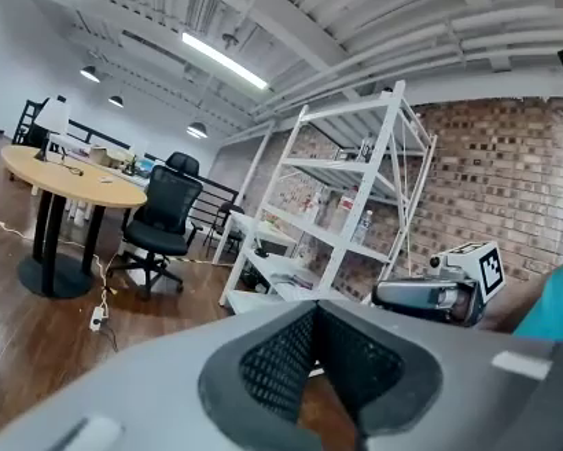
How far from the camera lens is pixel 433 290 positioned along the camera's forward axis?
8.04 inches

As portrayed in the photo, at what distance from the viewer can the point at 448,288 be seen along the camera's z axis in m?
0.203

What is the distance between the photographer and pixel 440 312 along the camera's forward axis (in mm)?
206

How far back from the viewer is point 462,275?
0.217m
